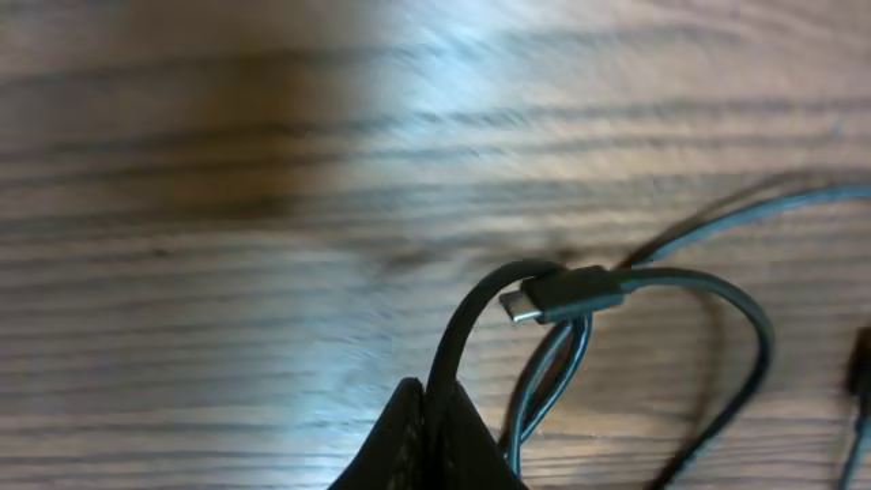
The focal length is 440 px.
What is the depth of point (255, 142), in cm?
10.1
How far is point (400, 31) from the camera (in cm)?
10.0
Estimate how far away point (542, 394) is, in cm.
14.5
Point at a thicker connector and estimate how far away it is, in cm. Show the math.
Location: (561, 297)
Endpoints: (505, 308), (619, 284)
Apparent size = sqrt((619 - 505)**2 + (308 - 284)**2) = 116 px
True size ~ 2.9 cm
Distance = focal length * true size / apparent size = 440 * 2.9 / 116 = 11.0 cm
